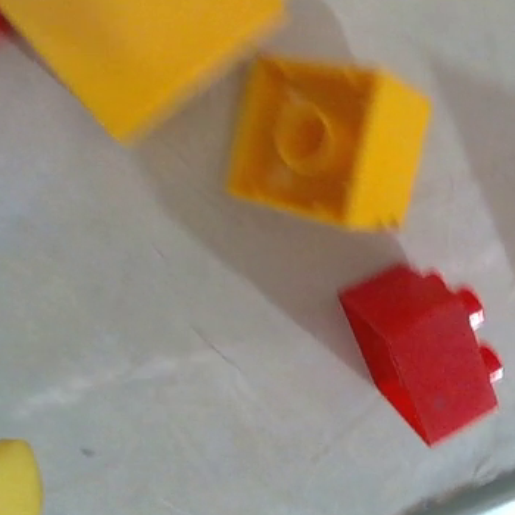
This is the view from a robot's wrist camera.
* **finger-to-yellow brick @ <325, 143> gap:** 6.3 cm.
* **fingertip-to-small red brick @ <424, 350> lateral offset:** 2.4 cm to the right.
